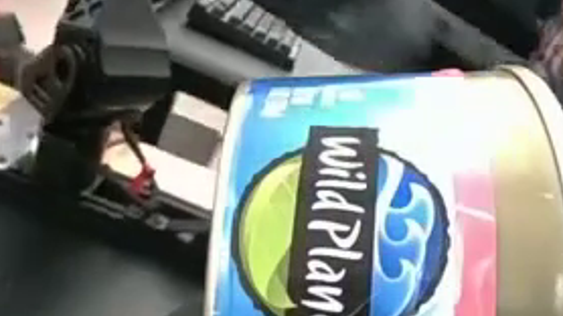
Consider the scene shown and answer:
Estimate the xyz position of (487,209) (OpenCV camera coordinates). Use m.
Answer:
(0.024, 0.006, 0.077)

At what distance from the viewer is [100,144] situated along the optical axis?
0.541m

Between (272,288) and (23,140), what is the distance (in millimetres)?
547

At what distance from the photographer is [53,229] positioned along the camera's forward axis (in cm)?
51.8

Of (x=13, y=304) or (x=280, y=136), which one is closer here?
(x=280, y=136)

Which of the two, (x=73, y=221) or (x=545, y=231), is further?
(x=73, y=221)

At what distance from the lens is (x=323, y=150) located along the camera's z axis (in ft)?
0.273

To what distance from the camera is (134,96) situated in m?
0.509

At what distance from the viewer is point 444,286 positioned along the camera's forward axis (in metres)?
0.074

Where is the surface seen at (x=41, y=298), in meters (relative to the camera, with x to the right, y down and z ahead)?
(-0.164, 0.097, 0.451)

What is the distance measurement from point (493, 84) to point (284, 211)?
0.035m

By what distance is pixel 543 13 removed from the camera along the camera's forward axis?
0.837 feet

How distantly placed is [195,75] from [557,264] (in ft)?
2.462

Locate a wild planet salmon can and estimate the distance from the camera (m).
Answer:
(393, 304), 0.073 m

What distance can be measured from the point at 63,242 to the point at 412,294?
0.477 m

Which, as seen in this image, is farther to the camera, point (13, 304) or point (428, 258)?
point (13, 304)

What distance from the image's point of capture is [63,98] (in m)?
0.491

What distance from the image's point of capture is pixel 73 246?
0.511 m
